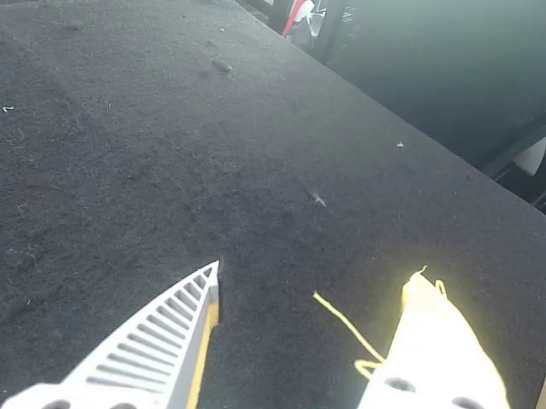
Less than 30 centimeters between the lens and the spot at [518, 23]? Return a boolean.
False
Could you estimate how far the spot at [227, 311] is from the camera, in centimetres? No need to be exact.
It's 22 centimeters away.
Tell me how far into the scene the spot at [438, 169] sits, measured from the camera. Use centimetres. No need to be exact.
About 38 centimeters from the camera.
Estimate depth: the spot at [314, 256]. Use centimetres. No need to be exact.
Estimated at 26 centimeters.
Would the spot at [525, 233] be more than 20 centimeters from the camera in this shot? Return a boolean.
True
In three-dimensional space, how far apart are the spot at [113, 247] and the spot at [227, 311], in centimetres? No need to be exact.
8 centimeters
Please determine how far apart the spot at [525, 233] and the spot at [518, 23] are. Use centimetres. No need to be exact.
35 centimeters or so.
